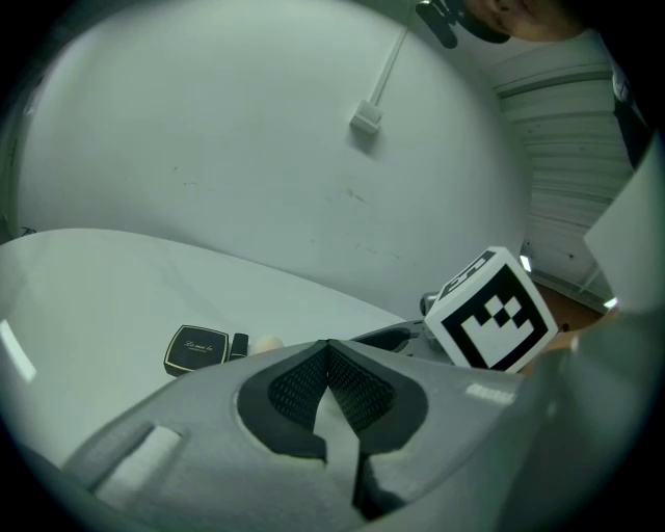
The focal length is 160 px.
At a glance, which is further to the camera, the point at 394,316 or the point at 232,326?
the point at 394,316

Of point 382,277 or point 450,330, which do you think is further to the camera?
point 382,277

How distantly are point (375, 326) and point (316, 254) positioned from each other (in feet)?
0.974

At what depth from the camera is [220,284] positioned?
303mm

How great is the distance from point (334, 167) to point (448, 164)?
0.564 metres

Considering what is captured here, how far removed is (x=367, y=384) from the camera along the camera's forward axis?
2.60 inches

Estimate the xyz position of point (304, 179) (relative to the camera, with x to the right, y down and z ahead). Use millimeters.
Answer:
(-79, -265, 452)

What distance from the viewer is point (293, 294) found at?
395 mm

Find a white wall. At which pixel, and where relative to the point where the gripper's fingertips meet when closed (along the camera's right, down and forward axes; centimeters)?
(259, 136), offset (-22.5, -44.2, 26.7)

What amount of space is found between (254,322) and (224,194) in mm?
401

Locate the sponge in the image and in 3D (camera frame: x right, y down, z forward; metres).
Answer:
(267,342), at (-0.069, 0.086, 0.155)

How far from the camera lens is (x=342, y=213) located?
513 mm

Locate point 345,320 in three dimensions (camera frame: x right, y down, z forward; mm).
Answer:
(37, 139, 369)

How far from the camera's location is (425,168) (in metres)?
0.535

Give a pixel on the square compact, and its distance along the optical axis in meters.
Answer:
[195,350], 0.130 meters

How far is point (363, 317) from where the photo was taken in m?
0.420

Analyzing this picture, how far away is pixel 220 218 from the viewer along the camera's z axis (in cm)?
42.3

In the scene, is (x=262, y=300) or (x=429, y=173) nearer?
(x=262, y=300)

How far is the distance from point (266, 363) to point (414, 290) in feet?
2.540

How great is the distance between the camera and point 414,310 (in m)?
0.747
